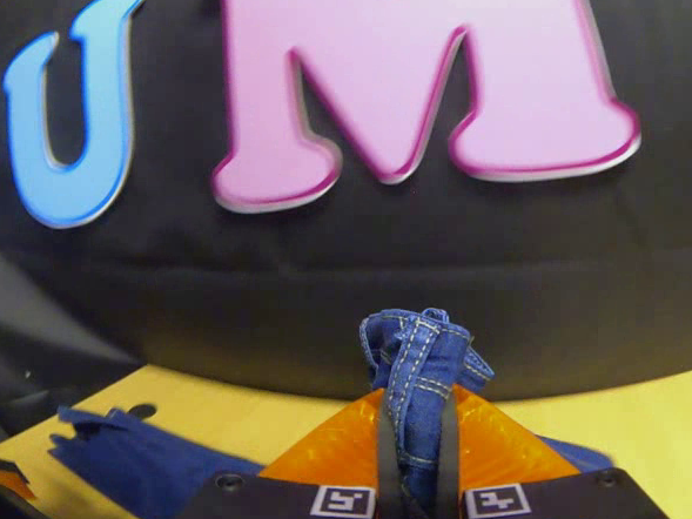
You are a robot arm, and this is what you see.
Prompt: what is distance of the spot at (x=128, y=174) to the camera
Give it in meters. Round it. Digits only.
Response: 0.43

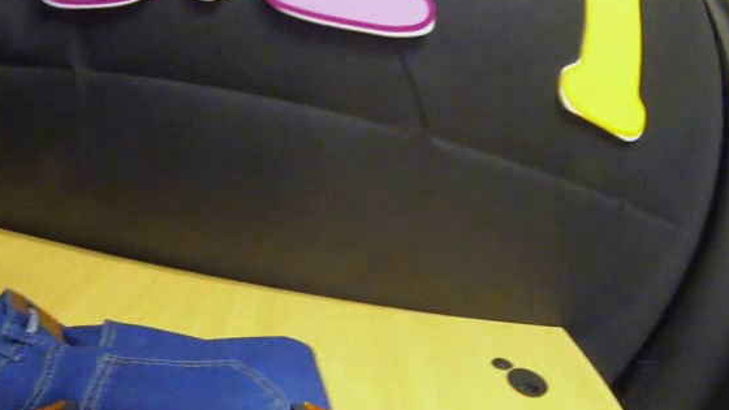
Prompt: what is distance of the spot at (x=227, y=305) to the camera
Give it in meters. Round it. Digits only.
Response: 0.42

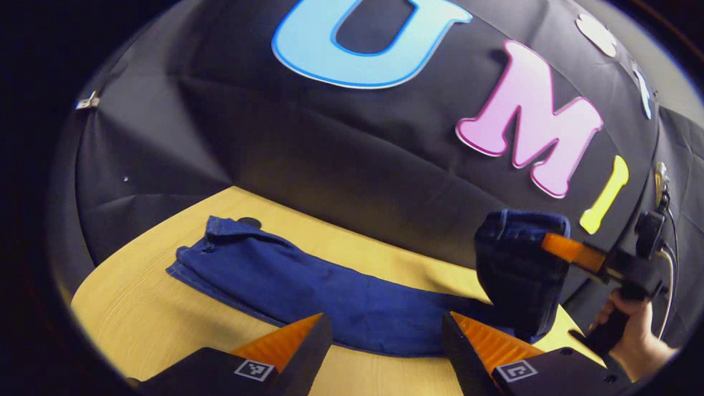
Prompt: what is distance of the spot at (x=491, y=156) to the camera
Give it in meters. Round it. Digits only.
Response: 0.39

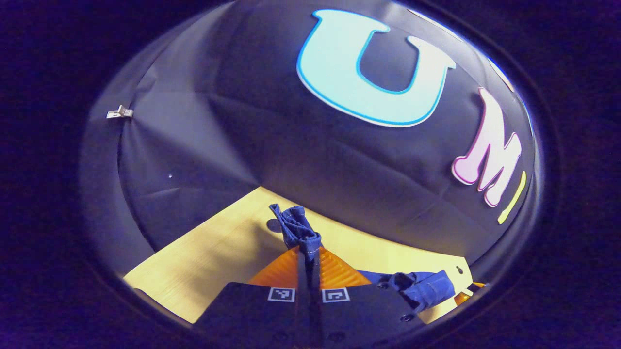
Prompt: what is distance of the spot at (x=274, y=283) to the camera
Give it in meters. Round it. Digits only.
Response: 0.07

